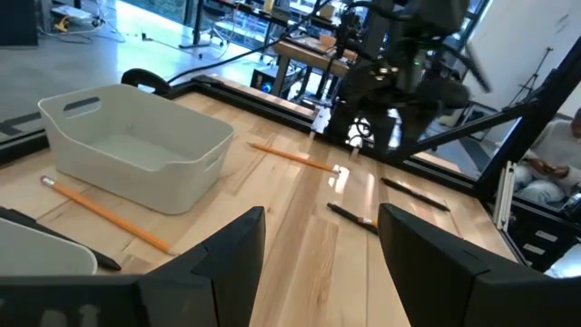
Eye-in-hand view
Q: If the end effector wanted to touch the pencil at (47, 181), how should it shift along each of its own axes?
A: left 11.4 inches, down 2.9 inches, forward 8.2 inches
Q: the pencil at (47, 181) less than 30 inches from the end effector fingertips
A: yes
